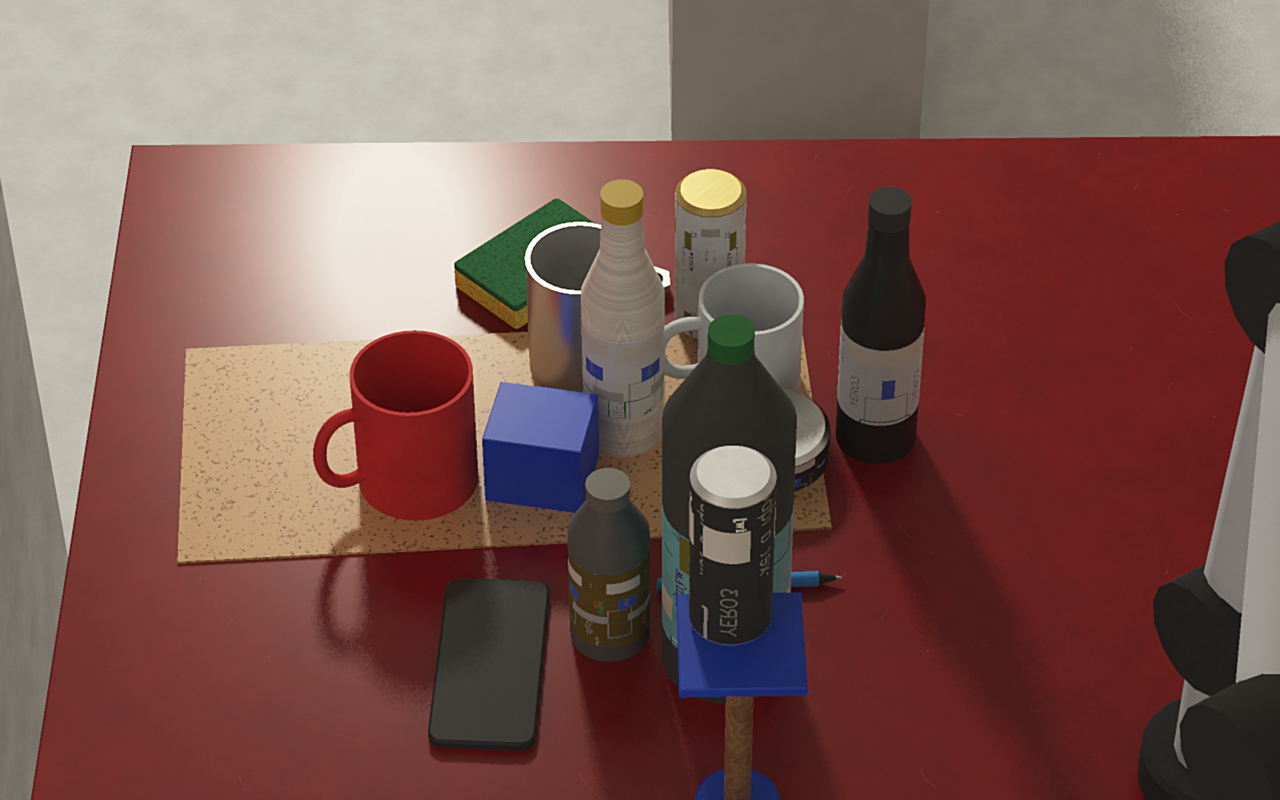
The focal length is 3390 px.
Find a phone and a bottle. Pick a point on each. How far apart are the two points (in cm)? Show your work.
Phone: pixel (489, 664), depth: about 235.0 cm
Bottle: pixel (881, 339), depth: about 241.2 cm
Gap in the image plane: about 35.8 cm
Depth gap = 241.2 - 235.0 = 6.2 cm
Total distance = sqrt(gap in the image plane^2 + depth gap^2) = sqrt(35.8^2 + 6.2^2) = 36.3 cm
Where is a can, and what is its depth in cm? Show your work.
Position in the image: (731, 544)
Edges: (689, 544), (773, 546)
Size in pixels = sqrt((773 - 689)^2 + (546 - 544)^2) = 84 px
Real size: about 5.2 cm
Distance = focal length * real size / size in pixels = 3390 * 5.2 / 84 = 209.9 cm
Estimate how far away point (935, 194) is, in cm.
271.7
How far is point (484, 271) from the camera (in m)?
2.62
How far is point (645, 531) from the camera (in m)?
2.30
